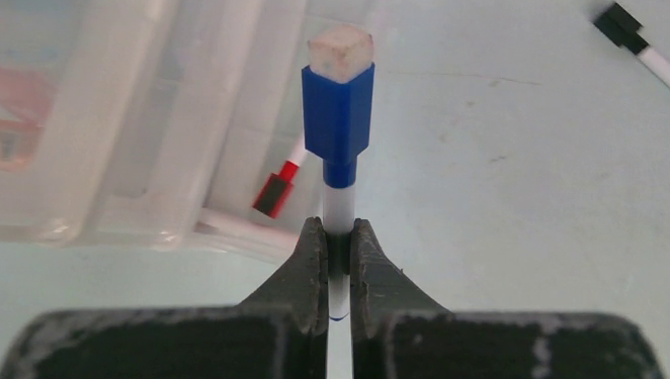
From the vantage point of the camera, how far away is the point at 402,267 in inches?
9.99

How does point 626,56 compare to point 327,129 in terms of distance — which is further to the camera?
point 626,56

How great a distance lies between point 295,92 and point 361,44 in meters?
0.20

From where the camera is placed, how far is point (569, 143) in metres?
0.25

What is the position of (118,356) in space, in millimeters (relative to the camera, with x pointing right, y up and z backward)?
(-16, -12, -32)

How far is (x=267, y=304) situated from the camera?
0.08m

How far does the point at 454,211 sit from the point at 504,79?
0.09 metres

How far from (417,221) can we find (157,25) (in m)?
0.17

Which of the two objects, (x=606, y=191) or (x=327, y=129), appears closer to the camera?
(x=327, y=129)

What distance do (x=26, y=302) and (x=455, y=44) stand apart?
320 millimetres

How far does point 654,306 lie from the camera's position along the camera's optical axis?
0.23 metres

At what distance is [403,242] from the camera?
25.6 centimetres

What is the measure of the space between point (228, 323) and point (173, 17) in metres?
0.14

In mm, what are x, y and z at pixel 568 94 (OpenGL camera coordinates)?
(140, 57, -254)

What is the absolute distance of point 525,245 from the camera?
245 millimetres

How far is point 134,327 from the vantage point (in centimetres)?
3.4

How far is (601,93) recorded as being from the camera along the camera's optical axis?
25.1cm

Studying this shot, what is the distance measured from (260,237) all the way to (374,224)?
0.07 meters

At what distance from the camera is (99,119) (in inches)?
5.52

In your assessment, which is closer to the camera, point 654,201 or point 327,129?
point 327,129

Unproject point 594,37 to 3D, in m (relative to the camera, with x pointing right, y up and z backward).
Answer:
(0.159, 0.093, -0.257)
